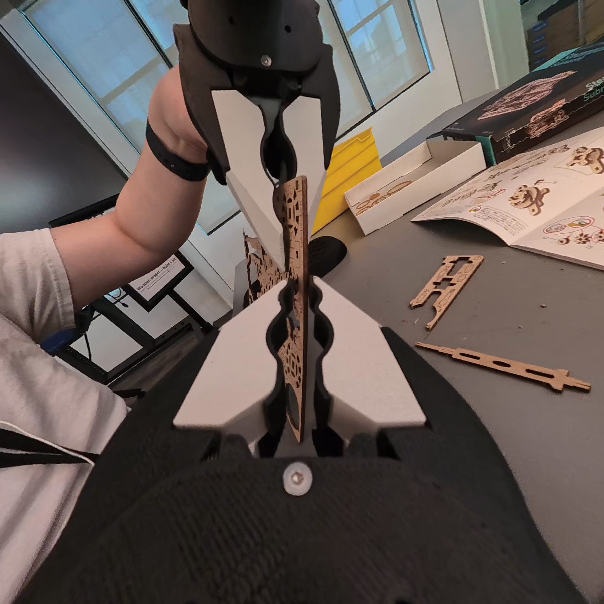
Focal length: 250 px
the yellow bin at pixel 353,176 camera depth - 506 millimeters
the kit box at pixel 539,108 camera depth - 278 millimeters
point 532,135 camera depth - 292 millimeters
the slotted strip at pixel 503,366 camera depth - 139 millimeters
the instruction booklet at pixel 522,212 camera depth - 206 millimeters
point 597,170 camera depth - 196 millimeters
